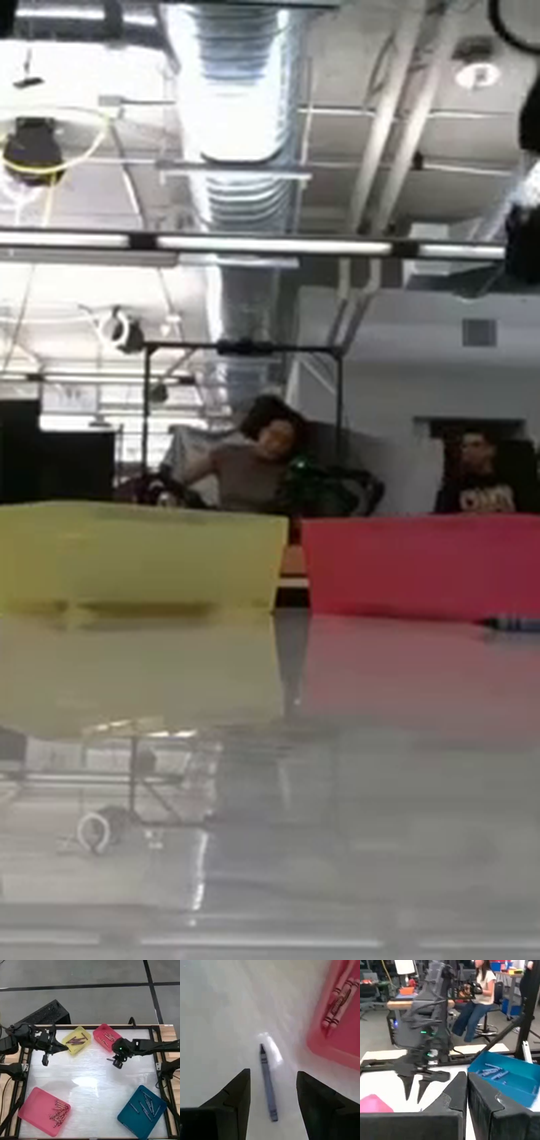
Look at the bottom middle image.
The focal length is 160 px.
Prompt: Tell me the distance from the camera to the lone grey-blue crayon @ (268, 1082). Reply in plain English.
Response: It's about 22.4 cm away.

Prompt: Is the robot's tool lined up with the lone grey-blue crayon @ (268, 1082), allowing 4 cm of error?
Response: no

